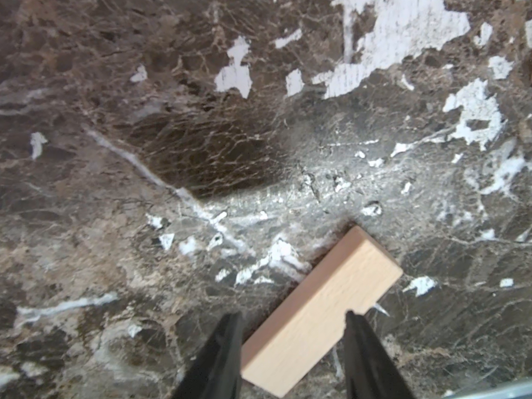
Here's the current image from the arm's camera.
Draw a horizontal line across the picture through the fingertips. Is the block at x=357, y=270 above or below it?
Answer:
Above
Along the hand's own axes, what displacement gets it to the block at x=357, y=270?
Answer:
Right by 0.029 m / down by 0.022 m / forward by 0.045 m
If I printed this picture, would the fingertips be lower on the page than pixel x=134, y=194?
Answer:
Yes
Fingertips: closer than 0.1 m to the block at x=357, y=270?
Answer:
Yes
